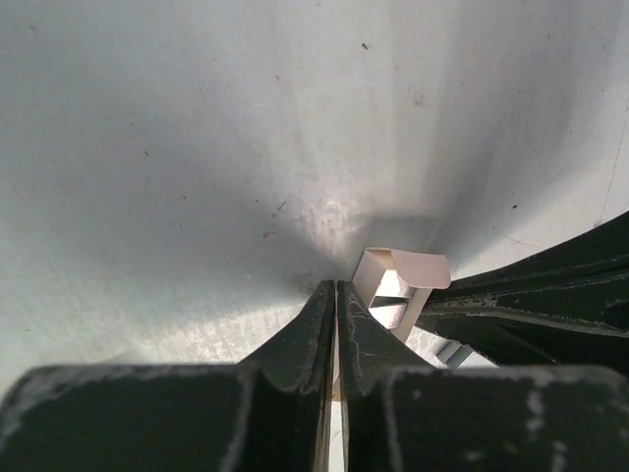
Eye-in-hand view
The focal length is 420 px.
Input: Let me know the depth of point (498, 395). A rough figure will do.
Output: The depth is 3 centimeters.
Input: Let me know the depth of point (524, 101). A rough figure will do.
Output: The depth is 15 centimeters.
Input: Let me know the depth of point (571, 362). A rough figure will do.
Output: The depth is 14 centimeters.
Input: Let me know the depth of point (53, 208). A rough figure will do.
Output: The depth is 10 centimeters.
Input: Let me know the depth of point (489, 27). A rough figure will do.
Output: The depth is 13 centimeters.
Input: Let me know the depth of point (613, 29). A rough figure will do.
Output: The depth is 15 centimeters.
